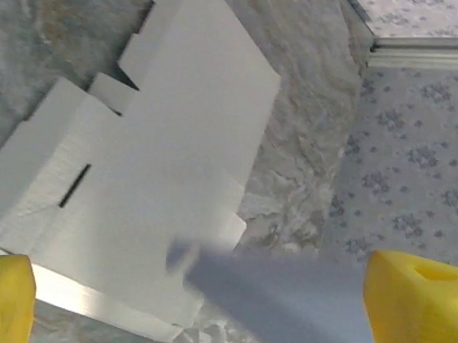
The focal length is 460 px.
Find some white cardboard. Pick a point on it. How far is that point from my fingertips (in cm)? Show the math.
Where the fingertips would meet: pixel (197, 278), depth ~ 9.3 cm
White cardboard: pixel (168, 146), depth ~ 43.7 cm
Forward = object depth - fingertip depth = 43.7 - 9.3 = 34.4 cm
Right of the fingertips ~ -2.3 cm
Down from the fingertips ~ 0.3 cm
Straight-line distance = sqrt(forward**2 + right**2 + down**2) = sqrt(34.4**2 + (-2.3)**2 + 0.3**2) = 34.5 cm
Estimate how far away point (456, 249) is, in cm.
67.4
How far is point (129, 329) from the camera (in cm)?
43.8
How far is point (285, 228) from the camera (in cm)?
63.5
